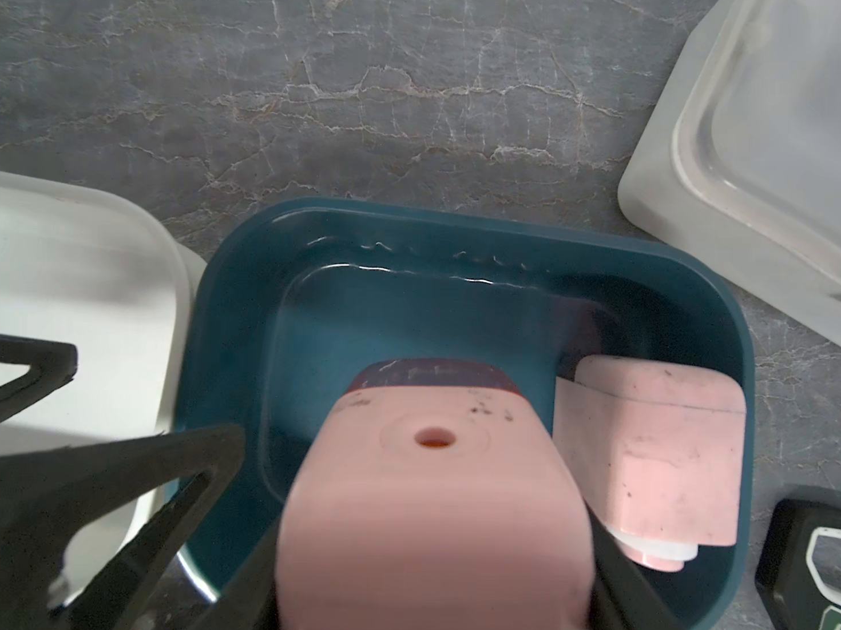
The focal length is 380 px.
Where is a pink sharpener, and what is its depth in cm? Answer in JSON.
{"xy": [434, 553], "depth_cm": 6.9}
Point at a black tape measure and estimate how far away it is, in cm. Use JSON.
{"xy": [826, 622], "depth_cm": 21.5}
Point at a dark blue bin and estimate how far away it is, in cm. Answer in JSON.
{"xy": [338, 284], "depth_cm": 22.4}
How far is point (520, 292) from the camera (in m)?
0.230
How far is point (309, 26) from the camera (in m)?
0.240
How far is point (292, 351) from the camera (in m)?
0.220
